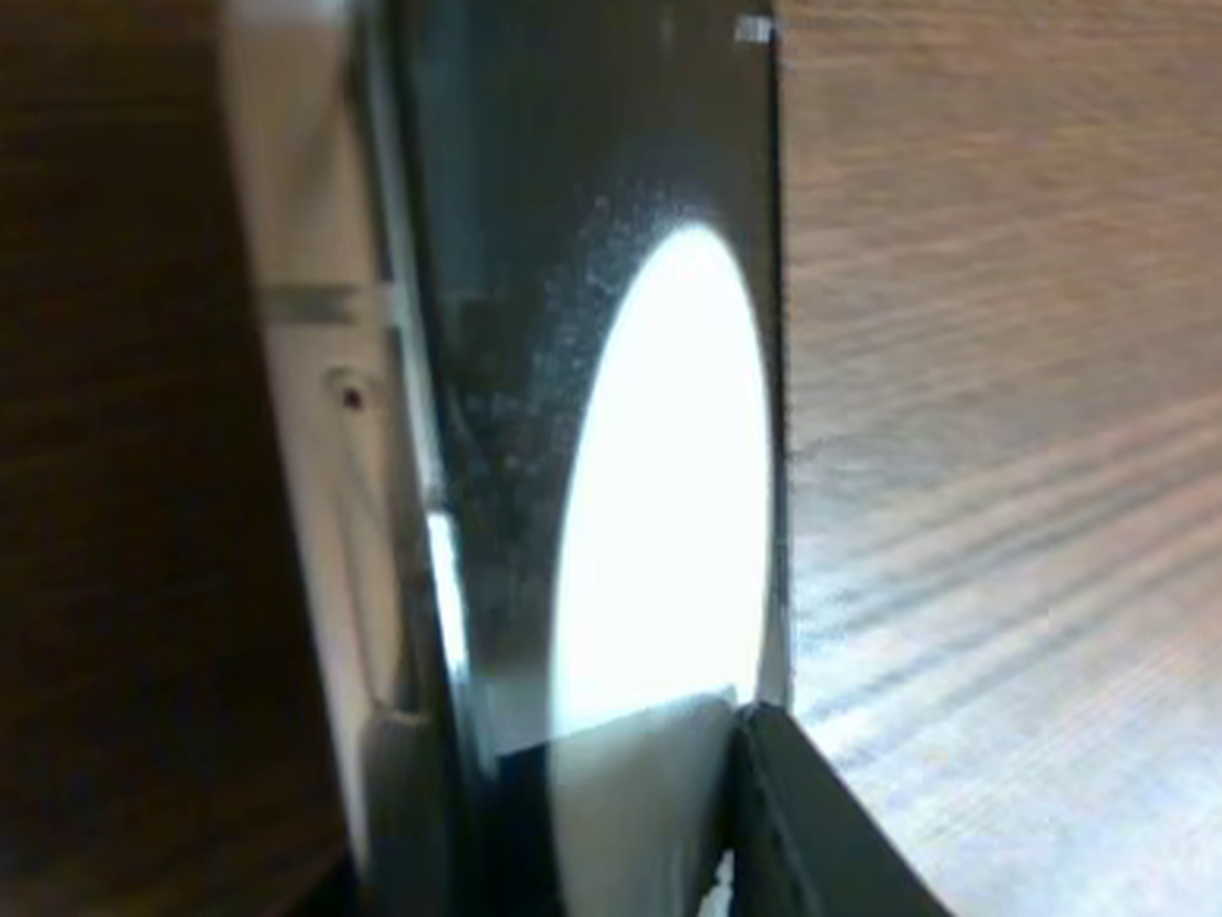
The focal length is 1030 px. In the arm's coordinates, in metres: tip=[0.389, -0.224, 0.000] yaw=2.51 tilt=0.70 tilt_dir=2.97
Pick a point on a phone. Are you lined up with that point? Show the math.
Phone: pixel (502, 48)
Spot straight below the gripper: (638, 757)
Offset right in the picture ≈ -0.019 m
Offset up in the picture ≈ 0.060 m
Picture right, in the arm's axes = (cos(yaw), sin(yaw)) = (cos(2.51), sin(2.51)) = (-0.807, 0.590)
Picture up, in the arm's axes = (-sin(yaw), cos(yaw)) = (-0.590, -0.807)
Move = offset right * picture right + offset up * picture up = -0.019 * (-0.807, 0.590) + 0.060 * (-0.590, -0.807) = (-0.020, -0.060) m
New position = tip + move = (0.389, -0.224) + (-0.020, -0.060) = (0.369, -0.284) m
Length of the move = sqrt((-0.020)^2 + (-0.060)^2) = 0.063 m
Lined up (within 0.02 m)? 0.063 >= 0.02, so no
